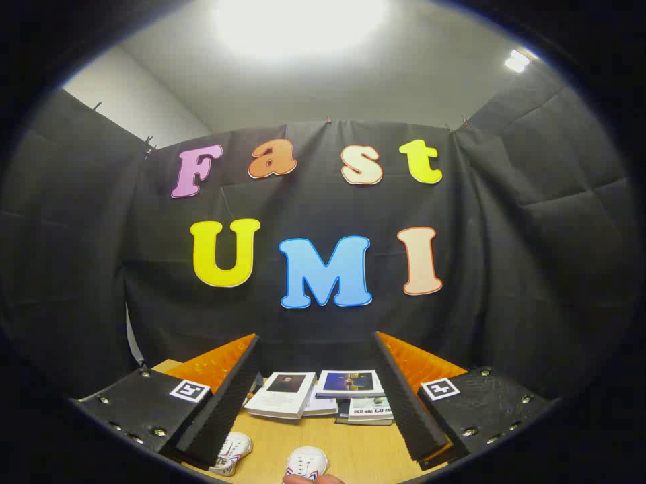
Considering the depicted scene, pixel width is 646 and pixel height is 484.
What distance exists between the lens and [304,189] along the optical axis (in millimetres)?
935

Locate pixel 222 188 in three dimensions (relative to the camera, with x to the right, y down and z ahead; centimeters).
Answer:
(-48.7, -30.4, 97.1)

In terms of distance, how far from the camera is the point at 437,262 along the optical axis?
81.6 cm

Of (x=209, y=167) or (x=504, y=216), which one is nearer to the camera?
(x=504, y=216)

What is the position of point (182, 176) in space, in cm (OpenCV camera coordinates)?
(-80.2, -44.3, 103.0)

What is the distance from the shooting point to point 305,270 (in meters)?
0.847

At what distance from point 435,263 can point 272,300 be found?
68.1 centimetres

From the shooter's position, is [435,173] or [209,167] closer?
[435,173]

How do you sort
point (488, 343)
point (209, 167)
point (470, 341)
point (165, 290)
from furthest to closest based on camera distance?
point (209, 167)
point (165, 290)
point (470, 341)
point (488, 343)

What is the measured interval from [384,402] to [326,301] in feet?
1.584

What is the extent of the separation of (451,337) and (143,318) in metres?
1.514

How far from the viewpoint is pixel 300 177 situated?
955 mm

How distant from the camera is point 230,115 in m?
2.497

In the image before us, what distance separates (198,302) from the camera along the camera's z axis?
0.843 meters

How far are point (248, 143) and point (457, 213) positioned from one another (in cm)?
111.3

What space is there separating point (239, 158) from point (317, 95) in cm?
201.7

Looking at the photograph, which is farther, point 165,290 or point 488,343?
point 165,290

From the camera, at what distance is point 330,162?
0.967 meters

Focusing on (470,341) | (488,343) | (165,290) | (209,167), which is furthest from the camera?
(209,167)

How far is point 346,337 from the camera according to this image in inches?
30.67

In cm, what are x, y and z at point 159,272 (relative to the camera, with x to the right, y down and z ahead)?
(-82.9, 16.9, 88.5)

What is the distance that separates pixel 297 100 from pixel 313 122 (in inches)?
70.60

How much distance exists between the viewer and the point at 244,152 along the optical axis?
1.029 metres
